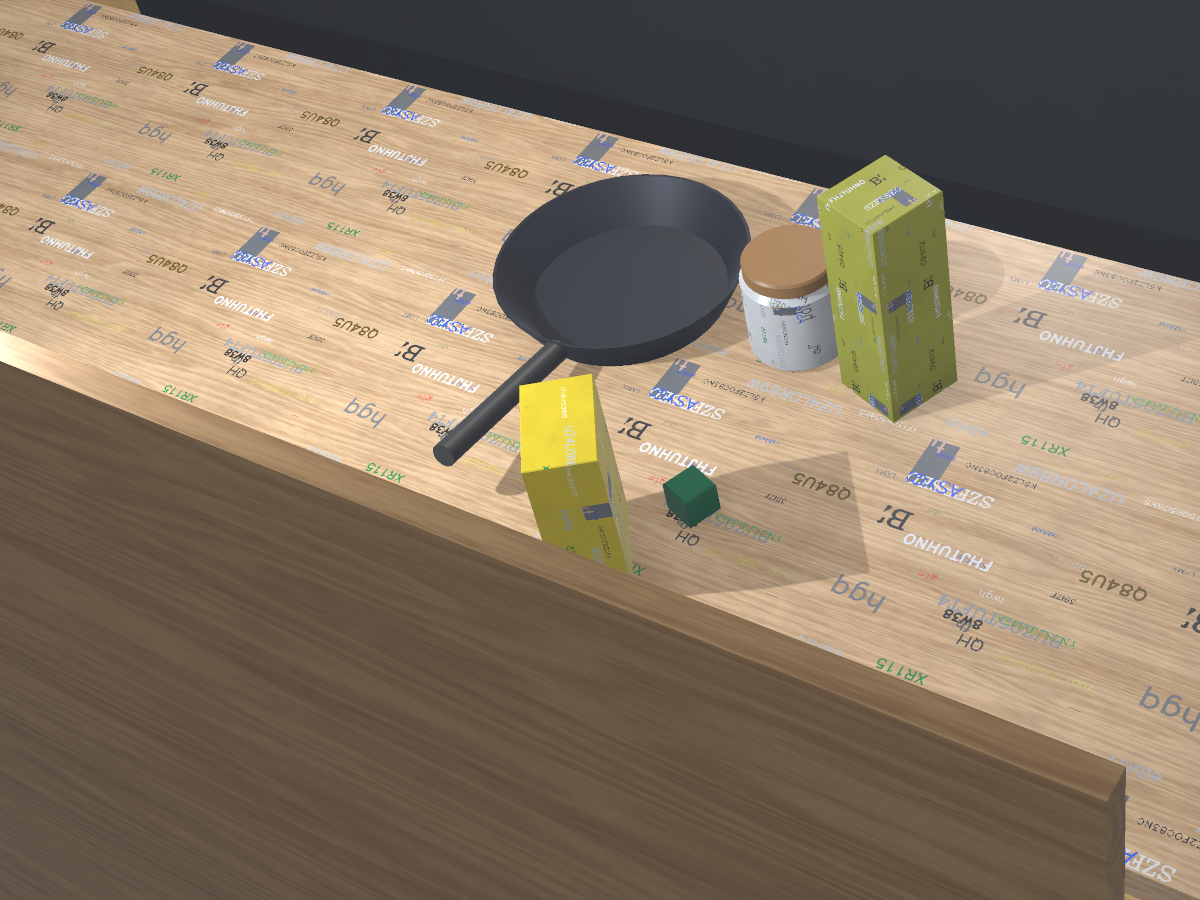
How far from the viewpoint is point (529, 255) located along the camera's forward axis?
6.039ft

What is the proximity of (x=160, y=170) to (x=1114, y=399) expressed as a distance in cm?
105.1

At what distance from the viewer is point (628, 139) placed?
6.480ft

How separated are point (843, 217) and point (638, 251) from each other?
36.5cm

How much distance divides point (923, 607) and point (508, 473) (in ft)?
1.273

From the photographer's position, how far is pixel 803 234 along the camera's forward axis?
5.475 feet

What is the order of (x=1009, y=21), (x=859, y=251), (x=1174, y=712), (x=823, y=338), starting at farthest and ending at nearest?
(x=1009, y=21) → (x=823, y=338) → (x=859, y=251) → (x=1174, y=712)

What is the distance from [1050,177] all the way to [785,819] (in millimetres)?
1188

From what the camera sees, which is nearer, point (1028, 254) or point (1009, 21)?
point (1028, 254)

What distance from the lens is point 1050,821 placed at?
0.863 metres

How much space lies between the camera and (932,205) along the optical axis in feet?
4.955

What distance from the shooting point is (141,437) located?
113.4cm

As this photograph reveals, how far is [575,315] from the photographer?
70.78 inches

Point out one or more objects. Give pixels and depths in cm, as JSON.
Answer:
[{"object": "pan", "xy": [610, 281], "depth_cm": 182.2}, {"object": "jar", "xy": [788, 298], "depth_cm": 163.5}]

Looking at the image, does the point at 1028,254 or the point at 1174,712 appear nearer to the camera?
the point at 1174,712

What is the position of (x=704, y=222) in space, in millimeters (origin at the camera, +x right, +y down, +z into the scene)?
(98, -214, 1834)

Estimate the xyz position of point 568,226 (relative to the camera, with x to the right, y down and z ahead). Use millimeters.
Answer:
(-30, -214, 1864)

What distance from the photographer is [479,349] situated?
1.796 metres
